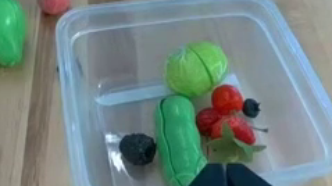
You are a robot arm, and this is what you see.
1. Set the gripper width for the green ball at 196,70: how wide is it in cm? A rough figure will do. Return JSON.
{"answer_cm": 5}
